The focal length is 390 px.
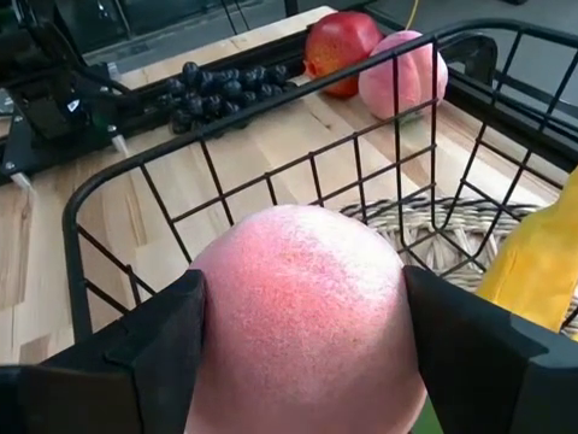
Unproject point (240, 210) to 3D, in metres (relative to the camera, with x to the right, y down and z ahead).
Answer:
(-0.039, -0.005, 0.310)

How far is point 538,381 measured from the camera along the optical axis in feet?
0.195

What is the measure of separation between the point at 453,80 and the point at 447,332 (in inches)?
13.67

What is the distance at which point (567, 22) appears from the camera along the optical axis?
2183 millimetres

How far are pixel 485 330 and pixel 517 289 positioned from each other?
122mm

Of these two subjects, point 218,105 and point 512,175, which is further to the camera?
point 218,105

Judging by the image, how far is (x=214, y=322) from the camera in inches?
3.65

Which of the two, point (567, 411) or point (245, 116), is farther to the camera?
point (245, 116)

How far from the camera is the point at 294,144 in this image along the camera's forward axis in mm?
362

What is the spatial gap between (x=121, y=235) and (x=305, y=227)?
255 millimetres

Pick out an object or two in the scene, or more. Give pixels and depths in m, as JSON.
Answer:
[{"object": "banana", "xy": [550, 246], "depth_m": 0.170}]

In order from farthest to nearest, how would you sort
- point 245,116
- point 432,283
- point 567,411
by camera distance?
point 245,116 > point 432,283 > point 567,411

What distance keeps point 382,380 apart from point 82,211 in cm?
33.2

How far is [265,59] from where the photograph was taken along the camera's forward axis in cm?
46.6

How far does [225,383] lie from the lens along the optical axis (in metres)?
0.089

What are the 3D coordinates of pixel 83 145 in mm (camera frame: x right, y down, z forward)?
(-214, -75, 393)

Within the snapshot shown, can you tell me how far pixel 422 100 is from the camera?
0.338 m

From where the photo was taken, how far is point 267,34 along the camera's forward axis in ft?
1.753
